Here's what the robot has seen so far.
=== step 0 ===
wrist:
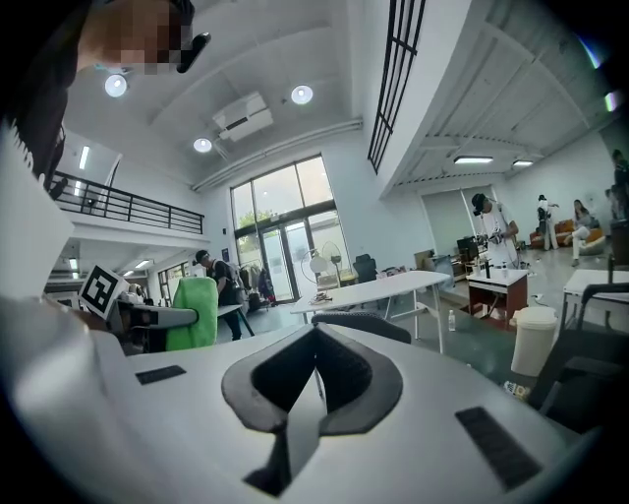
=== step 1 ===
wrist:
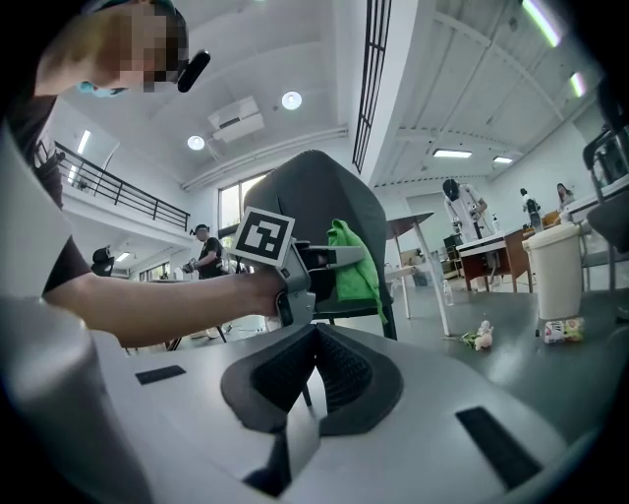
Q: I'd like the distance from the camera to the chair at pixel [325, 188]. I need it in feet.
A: about 1.1 feet
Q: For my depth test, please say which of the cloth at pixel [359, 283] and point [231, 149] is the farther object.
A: point [231, 149]
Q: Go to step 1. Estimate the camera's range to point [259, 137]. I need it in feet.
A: about 13.2 feet
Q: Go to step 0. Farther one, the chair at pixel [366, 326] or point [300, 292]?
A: point [300, 292]
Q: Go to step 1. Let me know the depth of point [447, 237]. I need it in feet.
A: about 10.9 feet
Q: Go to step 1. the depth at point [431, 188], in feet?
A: about 12.3 feet
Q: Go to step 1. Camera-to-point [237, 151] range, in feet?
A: about 13.6 feet
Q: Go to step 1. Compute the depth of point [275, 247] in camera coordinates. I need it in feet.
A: about 0.5 feet
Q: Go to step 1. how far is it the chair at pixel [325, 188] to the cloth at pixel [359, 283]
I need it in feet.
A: about 0.7 feet
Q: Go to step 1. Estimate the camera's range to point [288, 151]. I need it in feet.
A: about 14.1 feet
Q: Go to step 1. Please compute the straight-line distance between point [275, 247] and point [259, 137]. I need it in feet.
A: about 18.6 feet
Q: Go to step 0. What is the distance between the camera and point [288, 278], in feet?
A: about 14.1 feet
